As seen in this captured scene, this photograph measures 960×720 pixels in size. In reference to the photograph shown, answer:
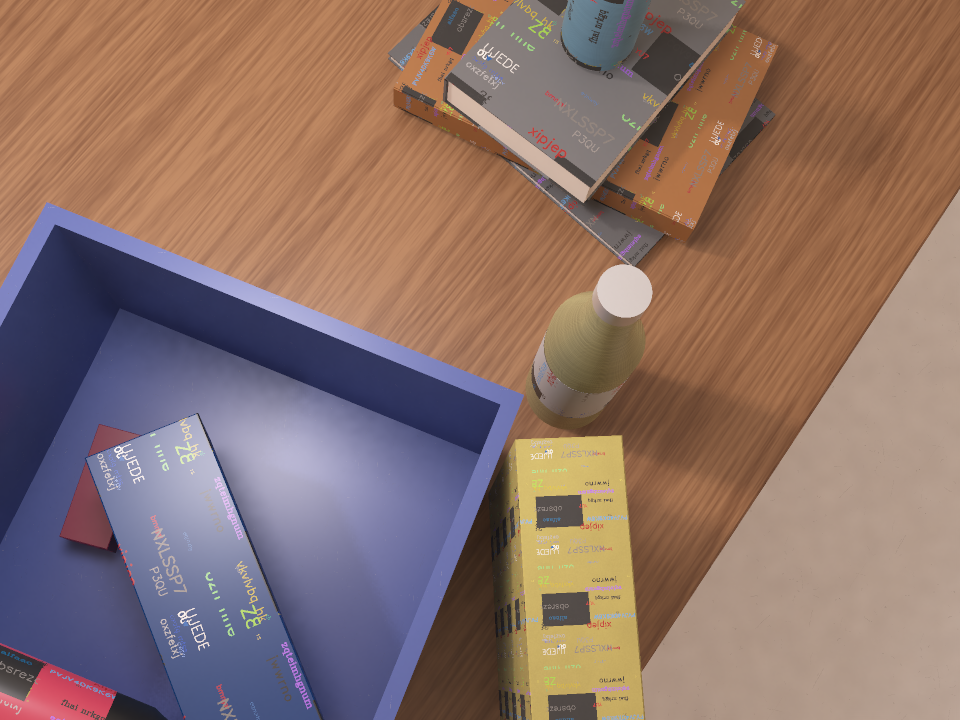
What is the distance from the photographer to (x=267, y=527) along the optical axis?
2.701ft

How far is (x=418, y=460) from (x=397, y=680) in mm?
224

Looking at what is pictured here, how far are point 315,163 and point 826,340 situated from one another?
40.3 centimetres

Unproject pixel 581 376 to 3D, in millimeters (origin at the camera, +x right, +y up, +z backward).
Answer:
(61, -10, -720)

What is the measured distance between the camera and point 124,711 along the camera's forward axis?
2.118 ft

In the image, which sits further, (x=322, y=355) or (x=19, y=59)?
(x=19, y=59)

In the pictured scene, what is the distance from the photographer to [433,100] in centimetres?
87.3

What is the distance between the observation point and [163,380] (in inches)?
33.24

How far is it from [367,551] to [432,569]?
4.6cm

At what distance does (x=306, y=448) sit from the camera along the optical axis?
839mm

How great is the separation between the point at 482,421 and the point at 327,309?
184 mm

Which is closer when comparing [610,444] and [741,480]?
[610,444]

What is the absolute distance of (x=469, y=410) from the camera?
2.392 feet

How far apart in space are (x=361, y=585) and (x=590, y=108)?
1.207 feet

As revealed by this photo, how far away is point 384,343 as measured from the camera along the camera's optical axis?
0.689 meters

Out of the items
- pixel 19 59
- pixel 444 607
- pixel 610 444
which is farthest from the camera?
pixel 19 59

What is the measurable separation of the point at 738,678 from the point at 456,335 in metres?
0.752

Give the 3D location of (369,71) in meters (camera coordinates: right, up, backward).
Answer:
(-0.085, 0.222, -0.918)

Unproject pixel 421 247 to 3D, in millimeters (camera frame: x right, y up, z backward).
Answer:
(-43, 83, -885)

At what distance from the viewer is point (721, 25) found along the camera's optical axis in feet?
2.835

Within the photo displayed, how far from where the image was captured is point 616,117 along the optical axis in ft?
2.757

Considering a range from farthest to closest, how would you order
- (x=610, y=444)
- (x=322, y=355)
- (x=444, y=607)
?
(x=444, y=607)
(x=322, y=355)
(x=610, y=444)

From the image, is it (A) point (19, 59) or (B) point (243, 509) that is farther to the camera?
(A) point (19, 59)
